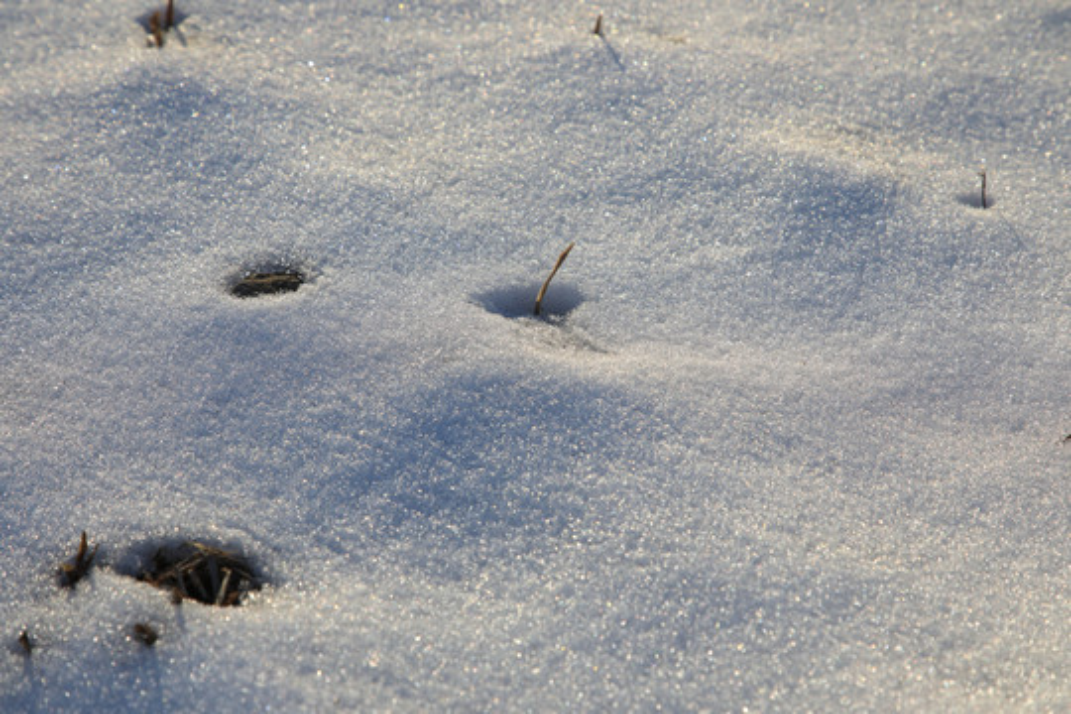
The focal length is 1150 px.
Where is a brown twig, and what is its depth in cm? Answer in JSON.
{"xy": [550, 278], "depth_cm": 92.1}
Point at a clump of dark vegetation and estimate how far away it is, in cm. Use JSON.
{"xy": [201, 574], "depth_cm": 77.0}
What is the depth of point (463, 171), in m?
1.03
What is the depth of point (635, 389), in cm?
86.9
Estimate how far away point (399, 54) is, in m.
1.15
